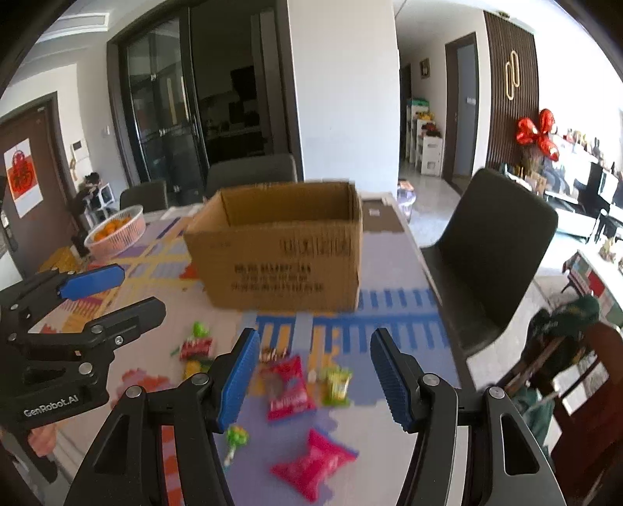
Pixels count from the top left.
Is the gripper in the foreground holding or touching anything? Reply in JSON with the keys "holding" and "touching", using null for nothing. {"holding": null, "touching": null}
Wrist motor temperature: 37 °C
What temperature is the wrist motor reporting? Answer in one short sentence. The wrist motor is reporting 37 °C.
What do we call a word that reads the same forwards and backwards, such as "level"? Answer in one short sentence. It is called a palindrome.
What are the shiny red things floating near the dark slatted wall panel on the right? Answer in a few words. Red balloons
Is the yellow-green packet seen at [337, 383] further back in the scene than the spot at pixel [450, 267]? no
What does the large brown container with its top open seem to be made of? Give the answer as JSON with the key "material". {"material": "cardboard"}
